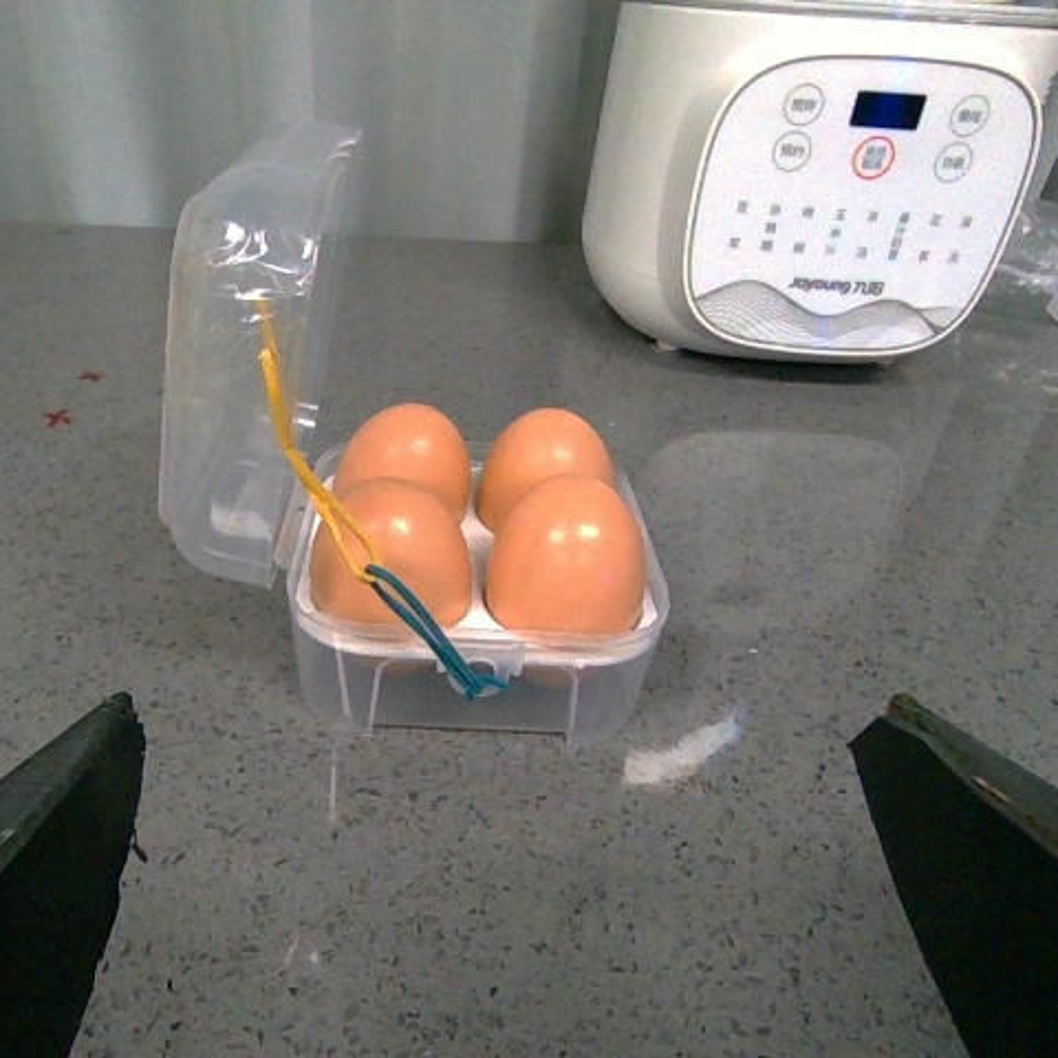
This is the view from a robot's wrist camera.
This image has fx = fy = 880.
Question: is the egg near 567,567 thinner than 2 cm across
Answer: nope

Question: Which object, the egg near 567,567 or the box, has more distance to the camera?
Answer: the egg

